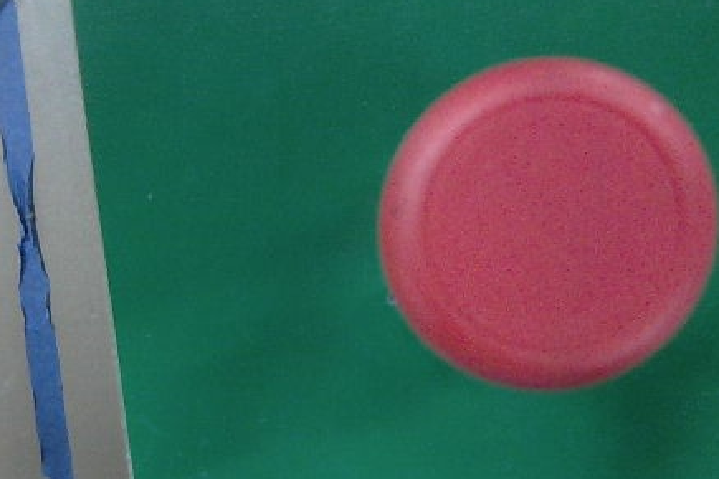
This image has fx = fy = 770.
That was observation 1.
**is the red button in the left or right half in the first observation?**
right

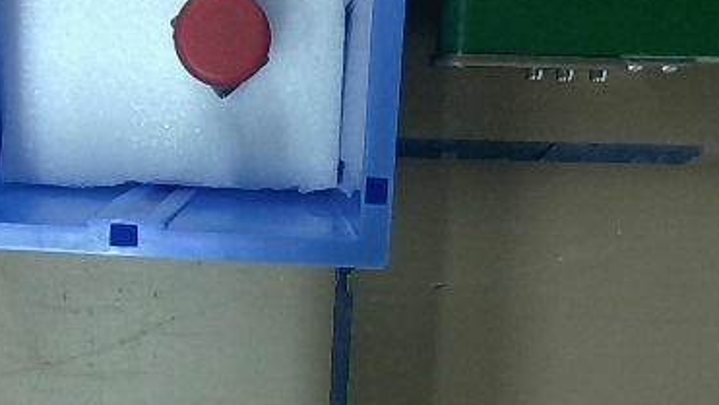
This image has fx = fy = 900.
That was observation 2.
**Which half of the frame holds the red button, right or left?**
left

